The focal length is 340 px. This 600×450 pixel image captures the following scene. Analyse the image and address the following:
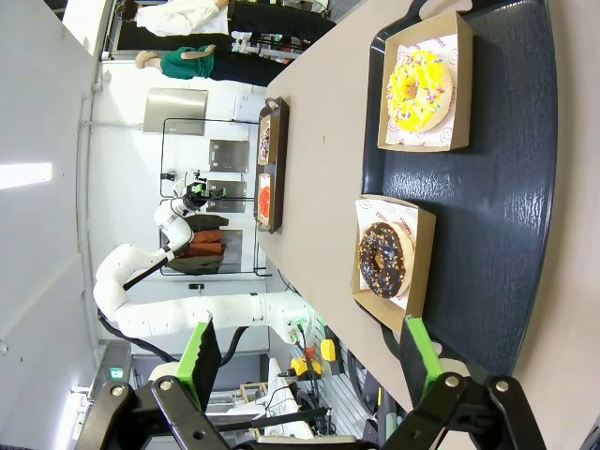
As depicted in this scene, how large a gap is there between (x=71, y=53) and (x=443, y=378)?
13.583 ft

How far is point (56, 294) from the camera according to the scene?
2853mm

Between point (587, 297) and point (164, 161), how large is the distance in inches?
177.95

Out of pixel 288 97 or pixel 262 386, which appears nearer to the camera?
pixel 288 97

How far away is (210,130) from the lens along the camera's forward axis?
4.27 metres

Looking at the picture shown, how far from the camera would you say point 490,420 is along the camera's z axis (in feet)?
0.27

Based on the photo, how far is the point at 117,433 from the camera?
0.07m

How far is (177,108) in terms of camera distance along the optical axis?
4.06 m

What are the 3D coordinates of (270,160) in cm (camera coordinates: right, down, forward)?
(-8.8, -20.6, 96.5)

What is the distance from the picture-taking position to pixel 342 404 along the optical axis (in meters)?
0.89

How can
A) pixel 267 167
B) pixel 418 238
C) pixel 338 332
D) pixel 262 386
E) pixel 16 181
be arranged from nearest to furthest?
1. pixel 418 238
2. pixel 338 332
3. pixel 267 167
4. pixel 16 181
5. pixel 262 386

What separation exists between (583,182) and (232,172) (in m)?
4.46

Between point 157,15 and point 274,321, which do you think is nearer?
point 274,321

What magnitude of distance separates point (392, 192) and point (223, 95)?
4355 mm

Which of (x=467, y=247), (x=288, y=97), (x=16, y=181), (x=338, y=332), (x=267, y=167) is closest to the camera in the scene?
(x=467, y=247)

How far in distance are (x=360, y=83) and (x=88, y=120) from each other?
4.32 m

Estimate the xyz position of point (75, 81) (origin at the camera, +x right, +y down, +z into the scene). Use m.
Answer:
(-2.580, -1.731, 3.018)

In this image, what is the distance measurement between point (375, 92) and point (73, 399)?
164.63 inches

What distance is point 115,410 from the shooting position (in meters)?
0.08

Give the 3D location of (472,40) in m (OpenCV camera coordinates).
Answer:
(0.175, -0.195, 0.277)

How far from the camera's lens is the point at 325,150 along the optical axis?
0.65m

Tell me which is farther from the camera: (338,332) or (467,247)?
(338,332)

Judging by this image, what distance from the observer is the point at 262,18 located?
81.15 inches
